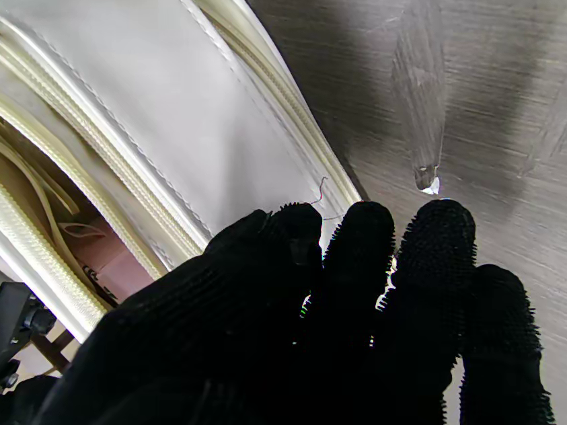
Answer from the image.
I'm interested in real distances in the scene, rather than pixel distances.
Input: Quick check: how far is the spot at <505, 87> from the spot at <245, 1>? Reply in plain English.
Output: Approximately 4 inches.
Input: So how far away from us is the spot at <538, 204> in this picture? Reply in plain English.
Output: It's roughly 5 inches from the lens.
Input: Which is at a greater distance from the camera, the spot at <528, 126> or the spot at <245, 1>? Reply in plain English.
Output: The spot at <245, 1>, I'd say.
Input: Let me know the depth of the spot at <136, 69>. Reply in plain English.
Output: Around 5 inches.
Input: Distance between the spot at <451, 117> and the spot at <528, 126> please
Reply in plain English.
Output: I get 1 inch.
